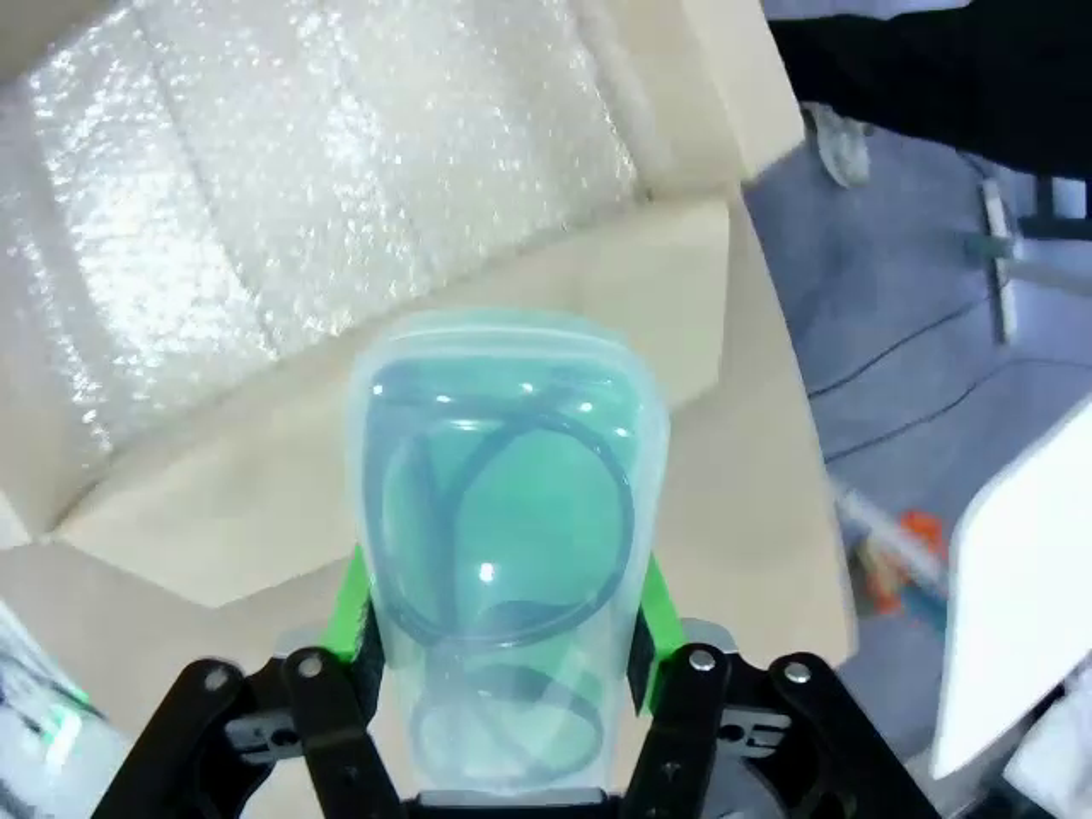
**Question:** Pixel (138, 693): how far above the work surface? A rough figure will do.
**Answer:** 0 mm

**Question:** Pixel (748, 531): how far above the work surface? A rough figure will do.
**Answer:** 0 mm

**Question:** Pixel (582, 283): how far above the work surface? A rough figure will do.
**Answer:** 92 mm

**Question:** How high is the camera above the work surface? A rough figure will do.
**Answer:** 331 mm

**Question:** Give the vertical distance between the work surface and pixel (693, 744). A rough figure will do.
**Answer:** 278 mm

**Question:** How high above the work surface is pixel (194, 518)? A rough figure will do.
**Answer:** 85 mm

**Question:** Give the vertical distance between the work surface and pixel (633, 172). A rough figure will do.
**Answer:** 16 mm

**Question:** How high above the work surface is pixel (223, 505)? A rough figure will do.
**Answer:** 83 mm

